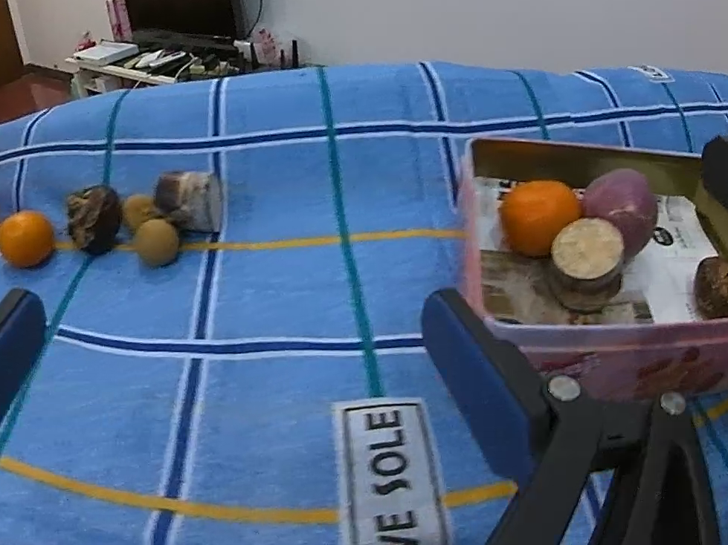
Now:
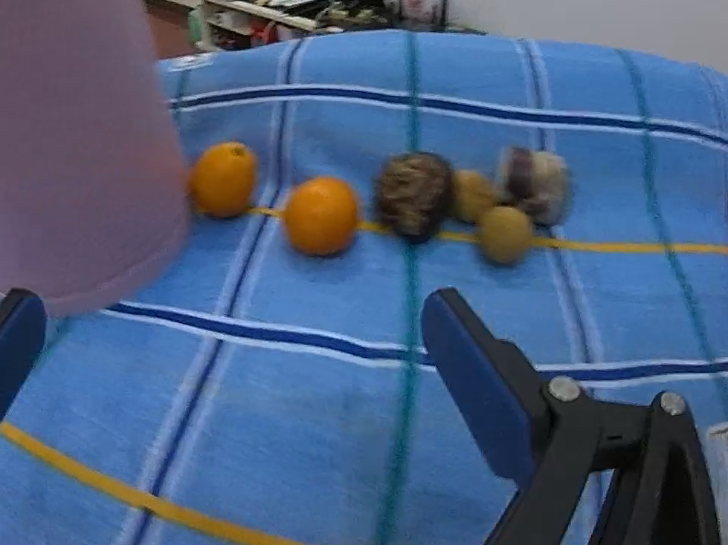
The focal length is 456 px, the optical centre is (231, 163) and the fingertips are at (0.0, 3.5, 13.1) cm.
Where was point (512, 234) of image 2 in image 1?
[150, 240]
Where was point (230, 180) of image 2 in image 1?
out of view
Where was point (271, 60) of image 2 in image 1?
[21, 128]
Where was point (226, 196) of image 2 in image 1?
out of view
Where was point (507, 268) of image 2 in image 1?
[161, 268]
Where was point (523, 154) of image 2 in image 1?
[174, 175]
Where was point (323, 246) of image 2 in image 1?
[22, 261]
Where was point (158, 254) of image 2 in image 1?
out of view
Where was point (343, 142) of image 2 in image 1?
[57, 185]
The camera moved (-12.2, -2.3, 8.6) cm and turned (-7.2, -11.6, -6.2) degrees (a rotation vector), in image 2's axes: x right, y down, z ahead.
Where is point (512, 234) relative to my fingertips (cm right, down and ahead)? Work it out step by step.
Match in image 1: (150, 240)
Lens distortion: too large to triangulate
Estimated depth ≈ 17.7 cm
Right of the camera ≈ 12.7 cm
Down from the camera ≈ 3.2 cm
Offset = (right, down, depth) - fingertips = (12.7, 3.2, 17.7) - (0.0, 3.5, 13.1) = (12.7, -0.3, 4.6) cm
Is that point where the fingertips would close? no
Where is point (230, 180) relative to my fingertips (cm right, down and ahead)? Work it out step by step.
Match in image 1: out of view, so can't triangulate
Estimated depth ≈ 23.2 cm
Right of the camera = (x - centre x) × depth / focal length = (230 - 231) × 23.2 / 456 = -0.1 cm
Down from the camera = (y - centre y) × depth / focal length = (180 - 163) × 23.2 / 456 = 0.9 cm
Offset = (right, down, depth) - fingertips = (-0.1, 0.9, 23.2) - (0.0, 3.5, 13.1) = (-0.1, -2.6, 10.1) cm
Is that point where the fingertips would close? no
